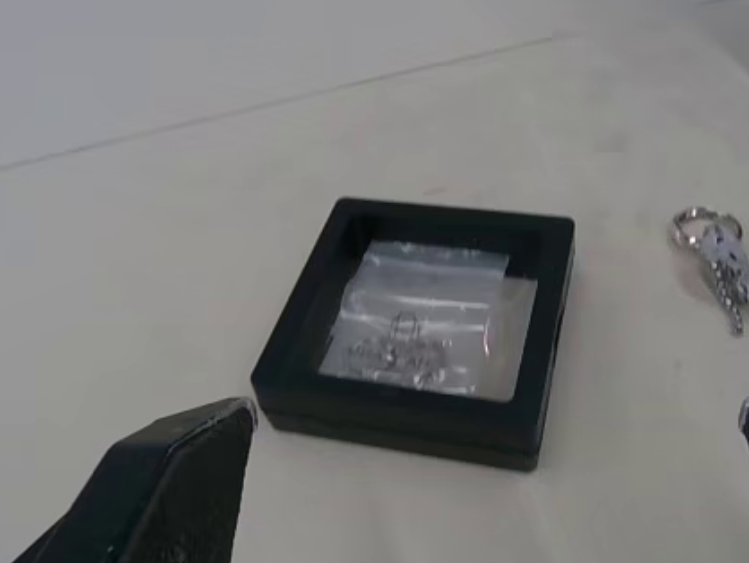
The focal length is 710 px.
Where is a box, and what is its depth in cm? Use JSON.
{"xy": [300, 398], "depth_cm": 16.6}
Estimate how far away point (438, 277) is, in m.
0.21
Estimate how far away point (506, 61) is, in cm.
27.8
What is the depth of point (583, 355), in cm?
18.6
